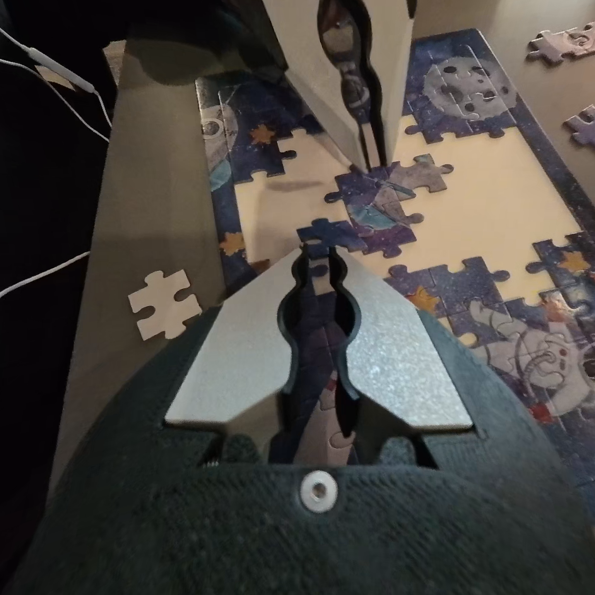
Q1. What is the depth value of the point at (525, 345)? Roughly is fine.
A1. 15 cm

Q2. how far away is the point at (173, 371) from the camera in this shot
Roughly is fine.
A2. 8 cm

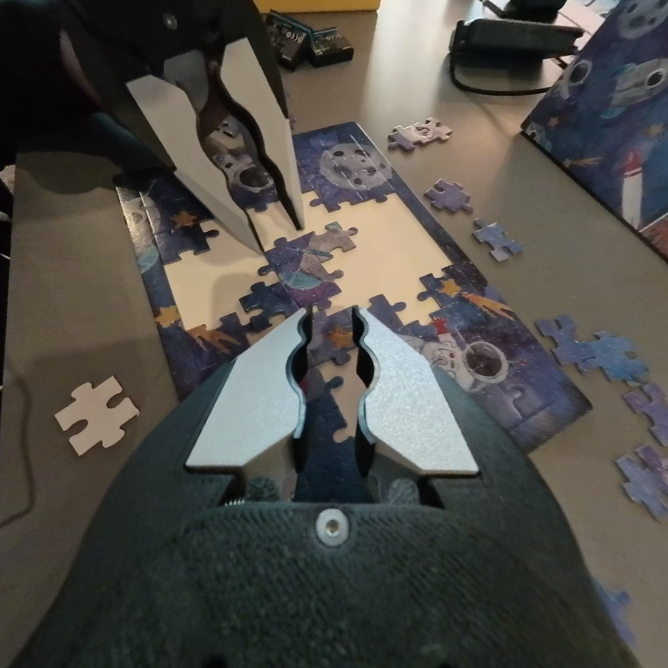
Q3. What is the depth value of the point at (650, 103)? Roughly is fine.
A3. 21 cm

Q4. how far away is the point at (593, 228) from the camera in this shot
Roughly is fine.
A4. 24 cm

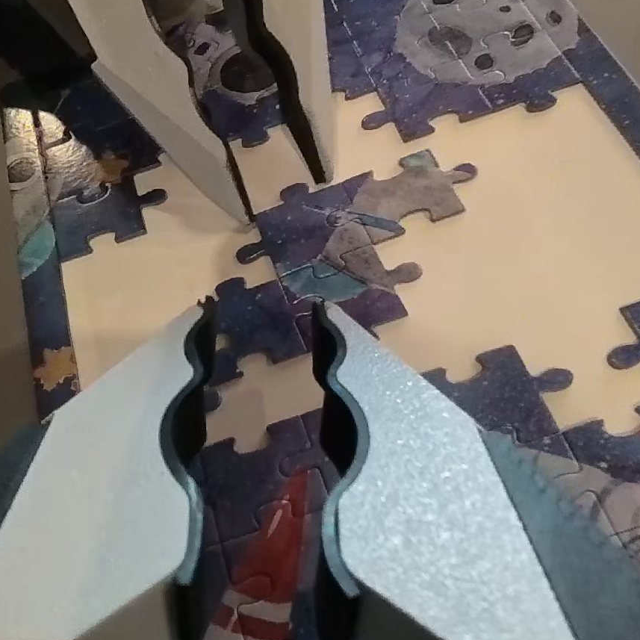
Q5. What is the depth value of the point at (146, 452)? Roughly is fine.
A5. 9 cm

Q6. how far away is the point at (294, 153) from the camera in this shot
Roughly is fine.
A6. 22 cm

